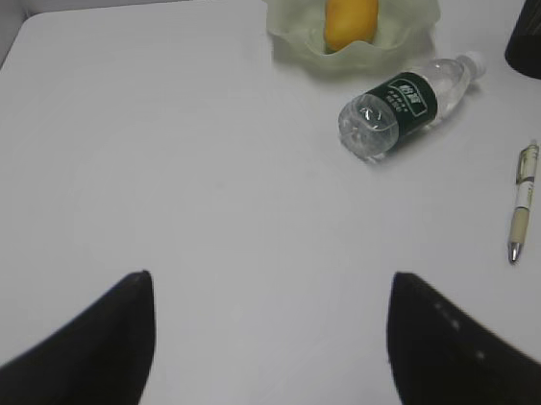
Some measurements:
Report the depth value at the bottle at pixel [407, 106]. Round it. Answer in a sentence.

The camera is separated from the bottle at pixel [407, 106] by 0.43 m.

In the actual world, the spot at [188, 104] is how far from the bottle at pixel [407, 106]? Round it. Answer in a sentence.

The actual distance between the spot at [188, 104] and the bottle at pixel [407, 106] is close to 0.24 m.

If I drew a straight line from the spot at [123, 321] to the spot at [364, 31], how long would it be? Round it. Answer in a sentence.

From the spot at [123, 321] to the spot at [364, 31] it is 0.51 m.

Distance of the spot at [48, 149] from the lens? Round it. Answer in a sentence.

The camera's distance to the spot at [48, 149] comes out to 0.48 m.

i need the depth for the spot at [364, 31]
Round it. Answer in a sentence.

The spot at [364, 31] appears at a camera distance of 0.54 m.

